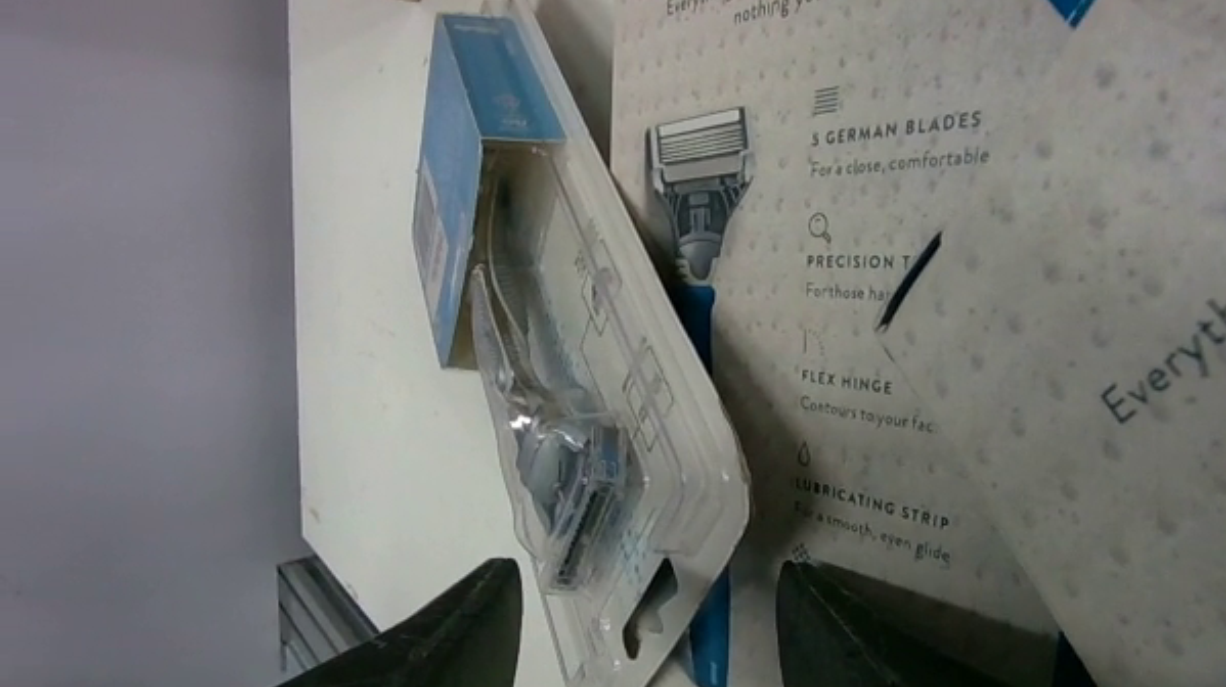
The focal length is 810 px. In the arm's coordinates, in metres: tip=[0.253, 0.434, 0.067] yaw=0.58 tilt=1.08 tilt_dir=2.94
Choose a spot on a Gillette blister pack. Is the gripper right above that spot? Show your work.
Gillette blister pack: pixel (617, 442)
Spot straight below the gripper: (691, 554)
Gap right in the image ≈ -0.029 m
Gap up in the image ≈ 0.018 m
Image right, in the arm's axes = (cos(yaw), sin(yaw)) = (cos(0.58), sin(0.58)) = (0.836, 0.548)
Image up, in the arm's axes = (-sin(yaw), cos(yaw)) = (-0.548, 0.836)
Move = gap right · image right + gap up · image up = -0.029 · (0.836, 0.548) + 0.018 · (-0.548, 0.836) = (-0.034, -0.001) m
New position = tip + move = (0.253, 0.434) + (-0.034, -0.001) = (0.219, 0.433) m
Distance to move = √((-0.034)² + (-0.001)²) = 0.034 m
Lined up (within 0.02 m)? 0.034 ≥ 0.02, so no
